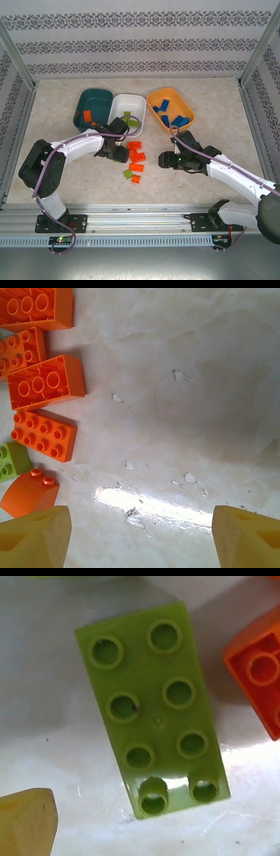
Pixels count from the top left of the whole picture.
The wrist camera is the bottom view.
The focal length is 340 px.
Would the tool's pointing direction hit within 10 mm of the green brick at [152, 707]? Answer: no
